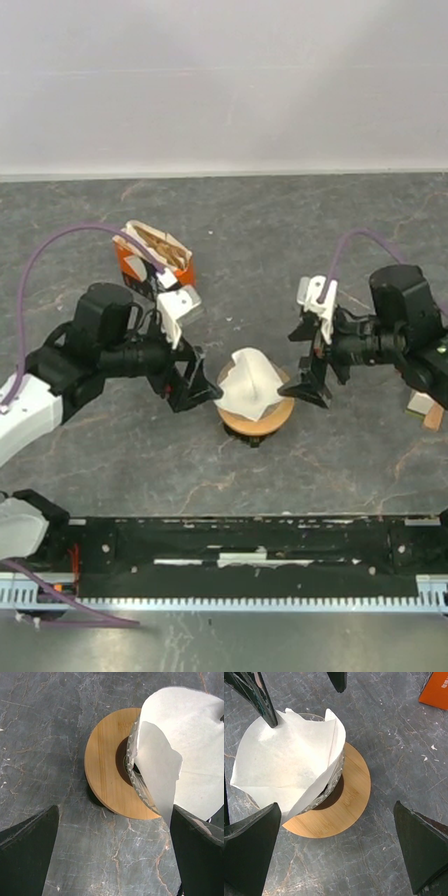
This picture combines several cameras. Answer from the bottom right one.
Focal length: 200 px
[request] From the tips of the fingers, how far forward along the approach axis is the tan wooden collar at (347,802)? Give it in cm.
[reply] About 4.3 cm.
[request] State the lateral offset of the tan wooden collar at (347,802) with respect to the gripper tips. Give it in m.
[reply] 0.011 m to the right.
